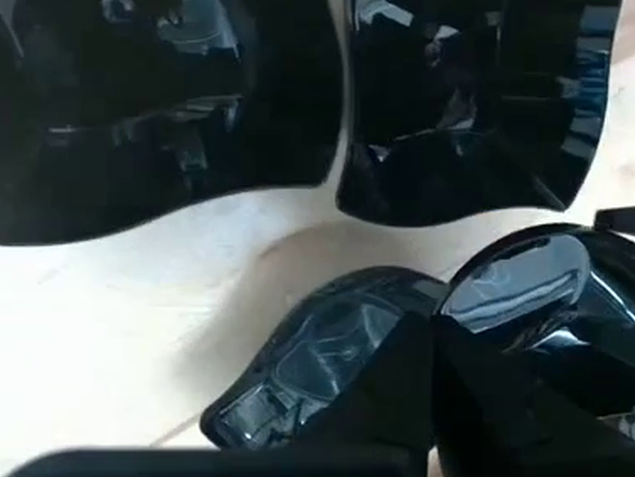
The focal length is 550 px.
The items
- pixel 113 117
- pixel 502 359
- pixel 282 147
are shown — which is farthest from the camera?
pixel 282 147

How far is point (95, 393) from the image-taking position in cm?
17.6

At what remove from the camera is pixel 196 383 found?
18.8 centimetres

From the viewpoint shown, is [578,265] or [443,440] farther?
[578,265]

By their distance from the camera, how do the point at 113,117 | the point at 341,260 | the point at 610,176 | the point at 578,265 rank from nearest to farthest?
the point at 578,265 < the point at 113,117 < the point at 341,260 < the point at 610,176

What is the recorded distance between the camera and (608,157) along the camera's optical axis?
0.722 feet

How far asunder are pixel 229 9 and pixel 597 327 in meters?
0.120

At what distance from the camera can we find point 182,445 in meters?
0.198

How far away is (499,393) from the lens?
0.228 feet

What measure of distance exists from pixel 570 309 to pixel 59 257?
0.134m

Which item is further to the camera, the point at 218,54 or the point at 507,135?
the point at 507,135

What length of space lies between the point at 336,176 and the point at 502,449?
12.8cm

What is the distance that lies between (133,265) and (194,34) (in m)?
0.068

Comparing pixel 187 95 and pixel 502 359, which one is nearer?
pixel 502 359

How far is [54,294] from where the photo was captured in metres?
0.161

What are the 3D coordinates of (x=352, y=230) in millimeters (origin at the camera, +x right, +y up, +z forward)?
(13, 3, 189)

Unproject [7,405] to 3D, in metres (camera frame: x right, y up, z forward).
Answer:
(-0.089, -0.048, 0.168)

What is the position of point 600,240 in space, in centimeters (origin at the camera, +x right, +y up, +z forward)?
(6.4, 0.0, 11.8)

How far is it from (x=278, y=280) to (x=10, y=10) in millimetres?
102

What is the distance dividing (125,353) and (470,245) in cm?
12.8

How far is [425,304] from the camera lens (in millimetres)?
157

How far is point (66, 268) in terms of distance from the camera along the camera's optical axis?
160 mm

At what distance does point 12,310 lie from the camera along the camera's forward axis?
6.25 inches
